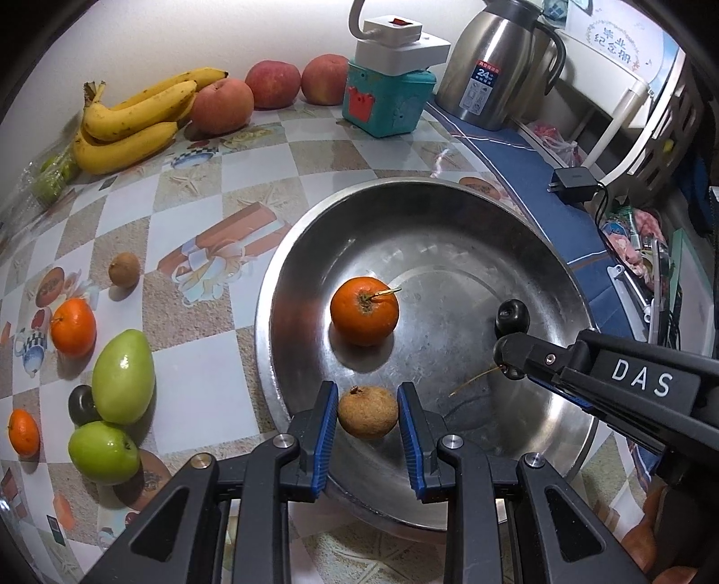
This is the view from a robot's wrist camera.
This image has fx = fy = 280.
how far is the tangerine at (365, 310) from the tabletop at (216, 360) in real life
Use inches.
3.5 inches
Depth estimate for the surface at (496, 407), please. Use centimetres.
15.7 centimetres
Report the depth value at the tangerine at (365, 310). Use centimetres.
13.5 centimetres
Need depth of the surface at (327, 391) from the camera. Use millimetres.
106 millimetres
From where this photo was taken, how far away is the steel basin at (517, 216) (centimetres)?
18.9 centimetres
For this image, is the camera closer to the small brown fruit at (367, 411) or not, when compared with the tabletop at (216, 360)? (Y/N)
Y
